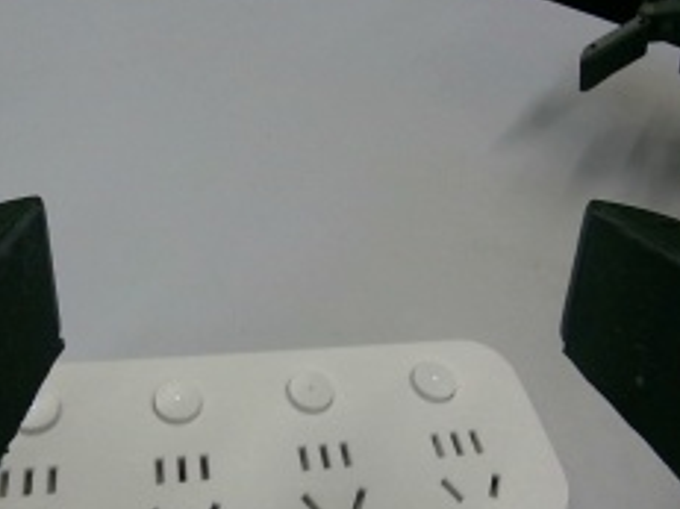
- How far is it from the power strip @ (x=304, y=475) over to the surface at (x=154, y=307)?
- 10.4 centimetres
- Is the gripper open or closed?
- The gripper is open, with a wide gap between its two fingers.
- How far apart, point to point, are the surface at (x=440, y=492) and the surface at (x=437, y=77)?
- 30.4 centimetres
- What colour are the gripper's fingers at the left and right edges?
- The gripper's fingers are black.
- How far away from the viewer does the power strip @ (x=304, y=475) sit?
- 18.4 centimetres
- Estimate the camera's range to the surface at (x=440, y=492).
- 18.9 centimetres
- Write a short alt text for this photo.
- A robot gripper's view of a power strip with round buttons and rows of socket slots, lying on a plain grey surface.
